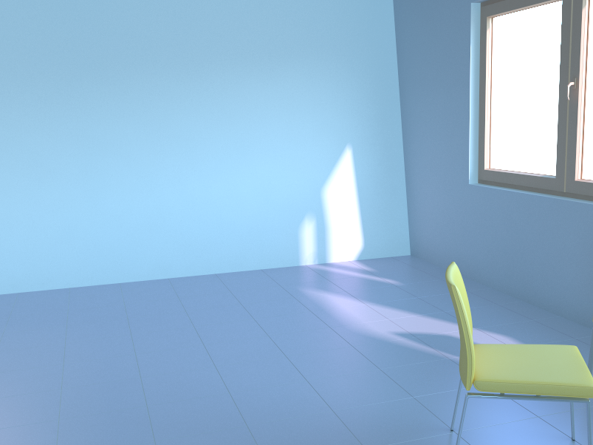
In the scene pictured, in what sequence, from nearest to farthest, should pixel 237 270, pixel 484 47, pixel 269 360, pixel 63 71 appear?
pixel 269 360 < pixel 484 47 < pixel 63 71 < pixel 237 270

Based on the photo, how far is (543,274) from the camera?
4.15m

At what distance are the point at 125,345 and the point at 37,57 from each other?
2.45m

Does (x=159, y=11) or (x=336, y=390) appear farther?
(x=159, y=11)

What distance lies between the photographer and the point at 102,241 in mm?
5138

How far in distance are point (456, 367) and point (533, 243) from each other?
4.27 feet

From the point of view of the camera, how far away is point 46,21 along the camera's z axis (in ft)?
16.1

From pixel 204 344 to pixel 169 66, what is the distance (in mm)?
2472

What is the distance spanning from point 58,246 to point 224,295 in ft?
4.65

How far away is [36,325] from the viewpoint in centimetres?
419

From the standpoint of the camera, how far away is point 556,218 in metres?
4.01

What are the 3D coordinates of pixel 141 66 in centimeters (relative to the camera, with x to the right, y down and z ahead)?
(-122, -122, 512)

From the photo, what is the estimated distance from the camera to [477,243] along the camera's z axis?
190 inches

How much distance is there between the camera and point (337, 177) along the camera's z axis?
5.62 meters

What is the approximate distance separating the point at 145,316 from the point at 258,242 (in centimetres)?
142

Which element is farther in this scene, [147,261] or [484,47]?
[147,261]

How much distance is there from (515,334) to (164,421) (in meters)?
2.06

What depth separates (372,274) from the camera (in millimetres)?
5207

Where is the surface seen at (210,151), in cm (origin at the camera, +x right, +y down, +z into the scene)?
(-69, -57, 530)

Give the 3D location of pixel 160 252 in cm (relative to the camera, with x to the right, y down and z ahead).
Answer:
(-110, 24, 527)

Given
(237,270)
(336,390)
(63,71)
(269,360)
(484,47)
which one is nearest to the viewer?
(336,390)

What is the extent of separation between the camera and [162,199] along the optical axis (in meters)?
5.21

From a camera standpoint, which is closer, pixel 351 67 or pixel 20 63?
pixel 20 63
